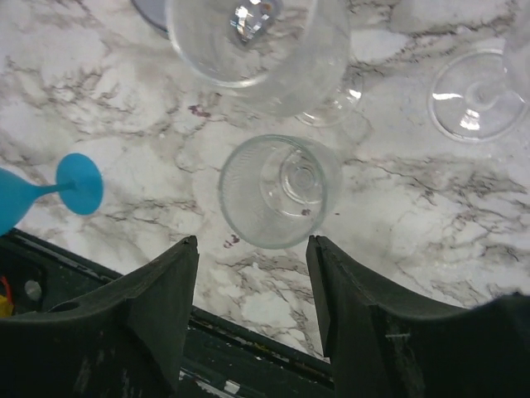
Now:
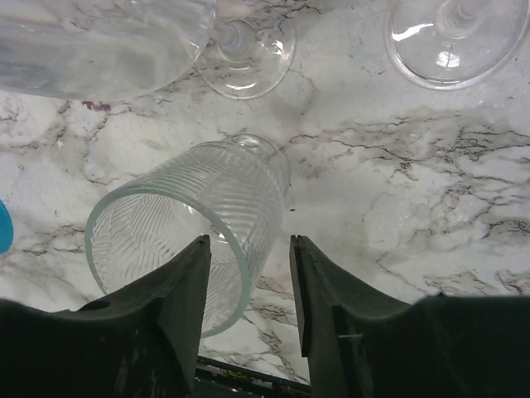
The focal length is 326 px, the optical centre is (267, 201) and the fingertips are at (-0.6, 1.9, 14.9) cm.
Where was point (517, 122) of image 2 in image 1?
[514, 174]
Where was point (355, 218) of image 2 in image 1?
[385, 227]
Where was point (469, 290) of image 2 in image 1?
[465, 296]
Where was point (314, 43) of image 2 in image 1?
[376, 96]
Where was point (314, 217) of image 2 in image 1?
[353, 222]
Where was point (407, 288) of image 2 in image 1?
[417, 288]
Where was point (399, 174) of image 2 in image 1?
[423, 199]
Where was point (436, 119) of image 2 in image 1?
[456, 163]
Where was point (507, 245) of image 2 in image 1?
[497, 264]
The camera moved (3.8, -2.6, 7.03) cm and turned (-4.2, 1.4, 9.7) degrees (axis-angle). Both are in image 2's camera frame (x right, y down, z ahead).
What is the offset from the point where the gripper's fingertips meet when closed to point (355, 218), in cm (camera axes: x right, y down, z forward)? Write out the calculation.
Same point in image 1: (385, 227)
Lens distortion: small
Without the rotation = (385, 227) rotated by (4.2, -1.4, -9.7) degrees = (377, 184)
Disparity in y = 184 - 218 = -34 px
Pixels from centre = 184 - 201 = -17 px
Depth = (focal length * move down - pixels from centre * move ahead) / disparity = (326 * (-2.6) - (-17) * 7.03) / (-34) = (-847.6 - (-119.51)) / (-34) = -728.09 / (-34) = 21.4 cm
Right of the camera = (x - centre x) * depth / focal length = (355 - 267) * 21.4 / 326 = 5.8 cm
Down from the camera = (y - centre y) * depth / focal length = (218 - 201) * 21.4 / 326 = 1.1 cm
Offset = (right, down, depth) - fingertips = (5.8, 1.1, 21.4) - (-0.6, 1.9, 14.9) = (6.4, -0.8, 6.5) cm
If I closed now, would that point be between the fingertips? no
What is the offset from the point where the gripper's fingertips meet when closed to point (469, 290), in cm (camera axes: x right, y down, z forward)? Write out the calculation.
Same point in image 1: (465, 296)
Lens distortion: small
Without the rotation = (465, 296) rotated by (4.2, -1.4, -9.7) degrees = (462, 237)
Disparity in y = 237 - 290 = -53 px
Pixels from centre = 237 - 201 = 36 px
Depth = (focal length * move down - pixels from centre * move ahead) / disparity = (326 * (-2.6) - 36 * 7.03) / (-53) = (-847.6 - 253.08) / (-53) = -1100.68 / (-53) = 20.8 cm
Right of the camera ~ 13.1 cm
Down from the camera ~ 5.8 cm
Offset = (right, down, depth) - fingertips = (13.1, 5.8, 20.8) - (-0.6, 1.9, 14.9) = (13.7, 3.9, 5.9) cm
If I closed now, would that point be between the fingertips? no
